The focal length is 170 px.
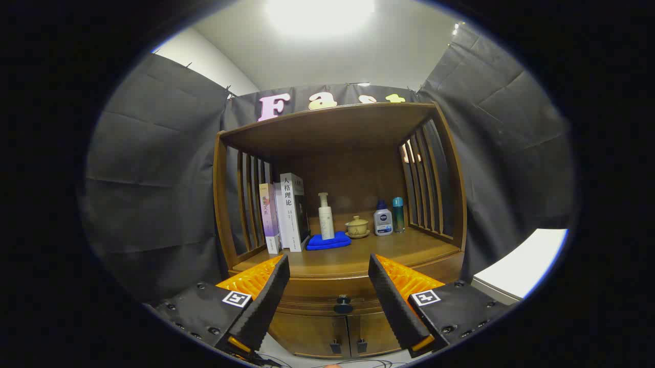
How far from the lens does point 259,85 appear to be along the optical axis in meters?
2.199

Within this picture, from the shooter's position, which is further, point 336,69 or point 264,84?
point 264,84

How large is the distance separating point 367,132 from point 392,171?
248 mm

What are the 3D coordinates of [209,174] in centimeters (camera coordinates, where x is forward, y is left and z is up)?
(82.3, 74.7, 11.8)

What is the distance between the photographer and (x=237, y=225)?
2.862 feet

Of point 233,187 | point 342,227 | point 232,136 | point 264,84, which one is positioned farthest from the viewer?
point 264,84

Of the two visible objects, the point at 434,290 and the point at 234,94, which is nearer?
the point at 434,290

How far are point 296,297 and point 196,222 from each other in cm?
75.2

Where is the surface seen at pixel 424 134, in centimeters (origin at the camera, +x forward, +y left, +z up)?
(39.9, -26.5, 18.5)

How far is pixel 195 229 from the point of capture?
643 mm

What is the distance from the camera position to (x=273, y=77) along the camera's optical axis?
81.81 inches

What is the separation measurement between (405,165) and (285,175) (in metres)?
0.441

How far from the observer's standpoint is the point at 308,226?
603 mm

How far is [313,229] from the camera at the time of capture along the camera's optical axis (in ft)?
2.044

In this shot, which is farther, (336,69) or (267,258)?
(336,69)

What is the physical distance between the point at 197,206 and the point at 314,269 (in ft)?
2.586

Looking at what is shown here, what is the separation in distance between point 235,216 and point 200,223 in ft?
0.758

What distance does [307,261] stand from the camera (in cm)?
37.1

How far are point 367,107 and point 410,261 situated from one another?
39.0 centimetres

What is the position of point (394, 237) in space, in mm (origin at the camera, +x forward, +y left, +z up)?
(487, -199, -172)

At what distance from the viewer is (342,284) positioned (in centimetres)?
27.0

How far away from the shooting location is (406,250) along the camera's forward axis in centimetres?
36.1

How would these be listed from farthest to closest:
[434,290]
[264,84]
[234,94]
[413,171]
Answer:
[264,84], [234,94], [413,171], [434,290]
